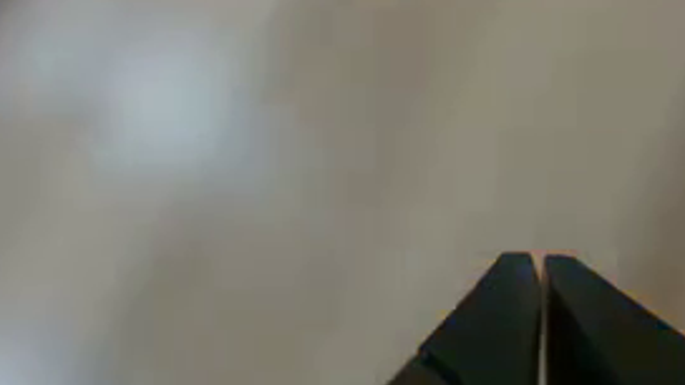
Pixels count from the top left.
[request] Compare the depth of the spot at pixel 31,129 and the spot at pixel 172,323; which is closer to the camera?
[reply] the spot at pixel 172,323
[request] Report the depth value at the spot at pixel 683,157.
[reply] 13.4 centimeters
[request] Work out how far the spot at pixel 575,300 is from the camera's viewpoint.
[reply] 8.7 centimeters
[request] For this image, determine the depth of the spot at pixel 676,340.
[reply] 7.5 centimeters
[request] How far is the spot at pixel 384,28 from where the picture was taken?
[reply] 17.8 centimeters
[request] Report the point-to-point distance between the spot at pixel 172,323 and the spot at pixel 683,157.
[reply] 11.2 centimeters
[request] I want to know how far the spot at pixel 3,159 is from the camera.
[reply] 23.4 centimeters
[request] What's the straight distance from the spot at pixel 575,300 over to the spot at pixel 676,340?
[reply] 1.4 centimeters
